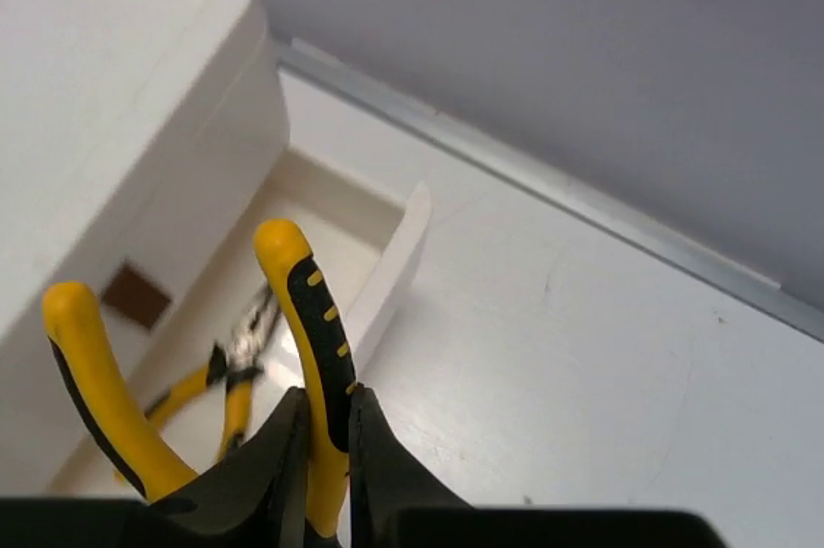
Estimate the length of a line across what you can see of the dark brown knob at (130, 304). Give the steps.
Physical span ≈ 2.0 cm
Opposite edges: (121, 317), (149, 280)
Apparent span = √((149 - 121)² + (317 - 280)²) = 46 px
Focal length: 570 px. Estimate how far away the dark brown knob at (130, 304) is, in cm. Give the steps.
Depth = focal length × physical span / apparent span = 570 × 2.0 / 46 = 24.8 cm
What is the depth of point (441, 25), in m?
0.405
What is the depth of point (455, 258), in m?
0.453
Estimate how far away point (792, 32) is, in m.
0.278
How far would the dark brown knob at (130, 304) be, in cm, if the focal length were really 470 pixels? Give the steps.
Depth = focal length × physical span / apparent span = 470 × 2.0 / 46 = 20.4 cm
